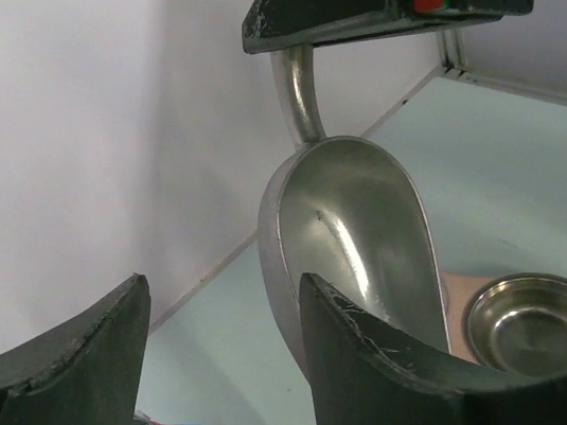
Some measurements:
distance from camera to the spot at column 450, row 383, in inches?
2.6 in
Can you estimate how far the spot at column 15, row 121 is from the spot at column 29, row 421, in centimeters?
56.1 cm
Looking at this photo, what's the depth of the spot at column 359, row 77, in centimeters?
81.5 cm
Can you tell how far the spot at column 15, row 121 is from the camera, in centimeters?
51.7 cm
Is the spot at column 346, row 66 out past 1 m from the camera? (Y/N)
N
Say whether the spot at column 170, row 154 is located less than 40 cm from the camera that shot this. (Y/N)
N
